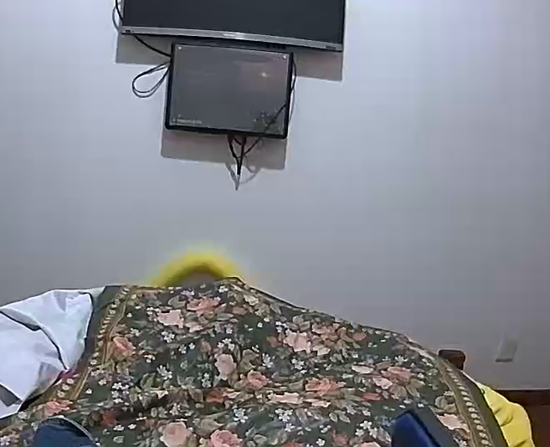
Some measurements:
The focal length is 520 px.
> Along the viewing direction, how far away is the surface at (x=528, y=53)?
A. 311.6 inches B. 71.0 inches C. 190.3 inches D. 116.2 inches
B.
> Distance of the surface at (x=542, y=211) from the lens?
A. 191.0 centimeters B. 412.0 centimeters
A.
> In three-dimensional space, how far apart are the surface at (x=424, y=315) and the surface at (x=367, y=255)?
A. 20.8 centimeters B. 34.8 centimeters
B.
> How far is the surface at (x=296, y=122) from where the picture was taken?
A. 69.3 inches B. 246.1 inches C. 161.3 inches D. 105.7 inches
A.
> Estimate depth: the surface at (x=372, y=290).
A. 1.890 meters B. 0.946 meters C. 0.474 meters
A.
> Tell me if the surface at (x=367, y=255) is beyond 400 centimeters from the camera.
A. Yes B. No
B.
